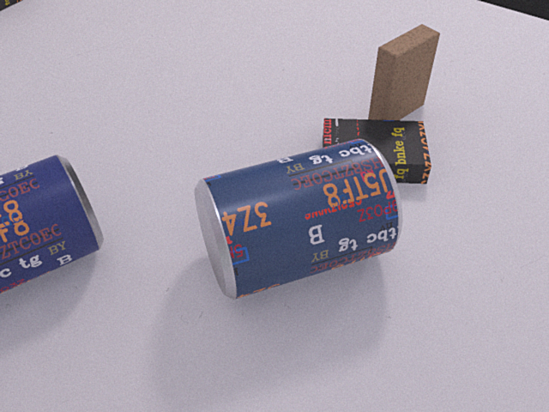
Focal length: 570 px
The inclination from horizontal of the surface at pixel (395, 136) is 0 degrees.
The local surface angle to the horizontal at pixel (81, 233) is 79 degrees.
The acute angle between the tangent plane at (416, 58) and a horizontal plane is 90 degrees.
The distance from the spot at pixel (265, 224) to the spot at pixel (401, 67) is 0.189 m.
